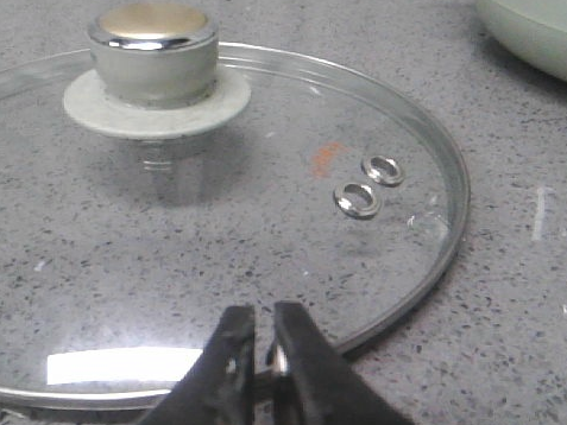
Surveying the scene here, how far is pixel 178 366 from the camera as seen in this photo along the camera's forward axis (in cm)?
16.4

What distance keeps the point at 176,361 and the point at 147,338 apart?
1.2 centimetres

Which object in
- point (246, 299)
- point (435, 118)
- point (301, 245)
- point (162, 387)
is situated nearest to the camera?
point (162, 387)

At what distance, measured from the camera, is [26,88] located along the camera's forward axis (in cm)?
31.0

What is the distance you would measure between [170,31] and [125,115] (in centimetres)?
3.3

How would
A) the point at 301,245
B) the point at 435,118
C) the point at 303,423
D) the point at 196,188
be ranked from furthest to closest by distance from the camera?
the point at 435,118 > the point at 196,188 > the point at 301,245 > the point at 303,423

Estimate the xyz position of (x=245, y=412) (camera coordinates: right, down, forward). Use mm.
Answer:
(-5, 25, 74)

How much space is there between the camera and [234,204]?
0.228 metres

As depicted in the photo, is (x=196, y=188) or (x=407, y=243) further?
(x=196, y=188)

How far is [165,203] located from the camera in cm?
22.8

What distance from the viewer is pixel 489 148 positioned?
0.881 ft

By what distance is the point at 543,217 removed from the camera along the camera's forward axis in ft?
0.743

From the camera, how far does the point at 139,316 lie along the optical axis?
7.04 inches

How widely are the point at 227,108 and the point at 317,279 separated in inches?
2.82

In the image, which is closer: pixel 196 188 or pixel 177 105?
pixel 177 105

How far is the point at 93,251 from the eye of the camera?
7.97 inches

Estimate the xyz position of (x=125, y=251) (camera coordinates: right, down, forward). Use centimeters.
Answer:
(-5.5, 1.4, 20.3)

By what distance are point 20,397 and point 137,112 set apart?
10.2 centimetres

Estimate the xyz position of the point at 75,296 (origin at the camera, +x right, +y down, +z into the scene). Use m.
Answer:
(-0.066, 0.027, 0.185)

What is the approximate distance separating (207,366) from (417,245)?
0.139 metres

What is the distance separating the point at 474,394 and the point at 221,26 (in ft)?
1.024

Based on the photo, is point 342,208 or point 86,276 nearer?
point 86,276

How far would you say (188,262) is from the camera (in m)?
0.200
